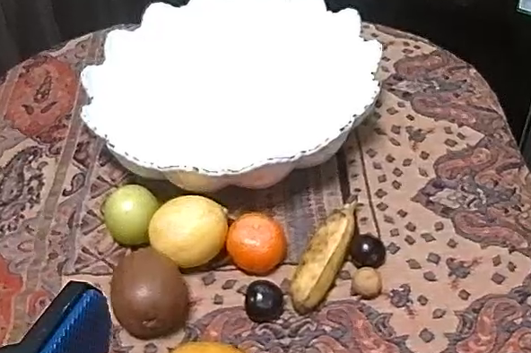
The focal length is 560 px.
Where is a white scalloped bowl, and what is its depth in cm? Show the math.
Pixel: (201, 118)
Opposite edges: (87, 98), (376, 75)
Size in the image = √((376 - 87)² + (98 - 75)²) = 290 px
Actual size ≈ 27.4 cm
Distance = focal length · actual size / size in the image = 560 · 27.4 / 290 = 52.9 cm
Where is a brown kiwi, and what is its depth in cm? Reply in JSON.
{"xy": [146, 288], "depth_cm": 34.8}
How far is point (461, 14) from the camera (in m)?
0.662
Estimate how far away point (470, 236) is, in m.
0.437
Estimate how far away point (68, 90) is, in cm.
57.9
